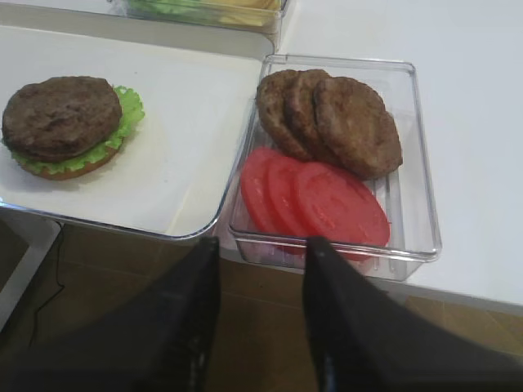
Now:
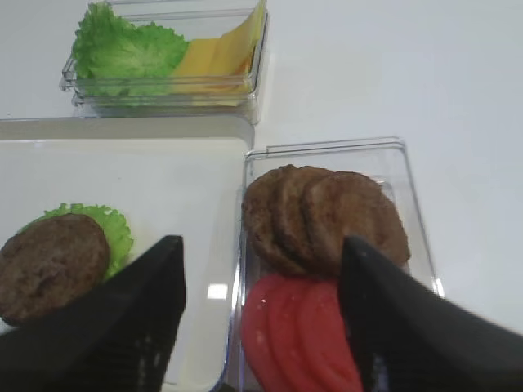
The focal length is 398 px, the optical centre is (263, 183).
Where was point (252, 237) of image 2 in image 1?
[262, 112]
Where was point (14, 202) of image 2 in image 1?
[31, 75]
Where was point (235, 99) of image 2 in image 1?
[262, 18]
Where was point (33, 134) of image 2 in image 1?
[61, 25]
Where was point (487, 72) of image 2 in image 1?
[490, 48]
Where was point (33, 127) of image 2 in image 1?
[63, 18]
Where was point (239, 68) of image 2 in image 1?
out of view
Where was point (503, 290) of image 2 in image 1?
[482, 206]
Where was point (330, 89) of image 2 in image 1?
[348, 38]
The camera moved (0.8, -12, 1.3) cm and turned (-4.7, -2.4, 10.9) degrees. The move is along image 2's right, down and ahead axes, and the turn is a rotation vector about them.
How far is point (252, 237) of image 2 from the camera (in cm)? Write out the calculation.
Match in image 1: (262, 112)
Lens distortion: small
Corrected for the turn = (262, 112) rotated by (4.7, 2.4, -10.9) degrees = (262, 78)
Parallax in y = 78 − 237 = -159 px
Pixels from centre = 78 − 183 = -105 px
Depth = (focal length × move down − pixels from centre × move ahead) ÷ parallax = (398 × (-12) − (-105) × 1.3) ÷ (-159) = (-4776 − (-136.5)) ÷ (-159) = -4639.5 ÷ (-159) = 29.2 cm
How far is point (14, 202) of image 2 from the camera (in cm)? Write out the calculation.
Match in image 1: (31, 75)
Lens distortion: small
Corrected for the turn = (31, 75) rotated by (4.7, 2.4, -10.9) degrees = (29, 87)
Parallax in y = 87 − 202 = -115 px
Pixels from centre = 87 − 183 = -96 px
Depth = (focal length × move down − pixels from centre × move ahead) ÷ parallax = (398 × (-12) − (-96) × 1.3) ÷ (-115) = (-4776 − (-124.8)) ÷ (-115) = -4651.2 ÷ (-115) = 40.4 cm
